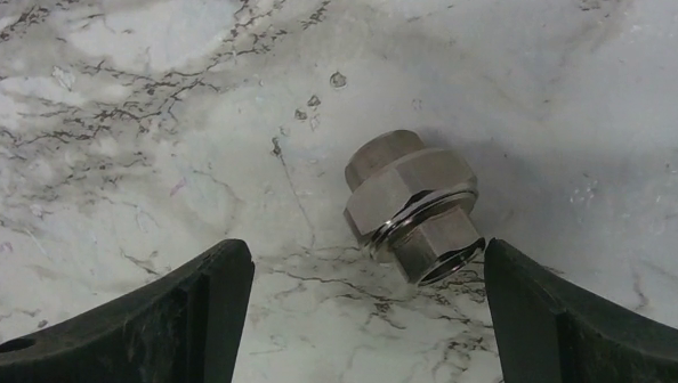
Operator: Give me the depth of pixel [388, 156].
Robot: 14.4 centimeters
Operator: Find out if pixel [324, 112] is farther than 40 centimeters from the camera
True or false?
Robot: false
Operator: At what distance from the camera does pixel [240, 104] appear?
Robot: 18.6 centimeters
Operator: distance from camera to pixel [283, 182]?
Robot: 18.9 centimeters
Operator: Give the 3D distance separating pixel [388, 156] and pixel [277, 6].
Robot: 6.8 centimeters
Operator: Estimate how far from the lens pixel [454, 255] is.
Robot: 13.9 centimeters
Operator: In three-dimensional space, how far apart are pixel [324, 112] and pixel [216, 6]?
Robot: 5.4 centimeters
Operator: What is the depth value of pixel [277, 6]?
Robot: 16.9 centimeters
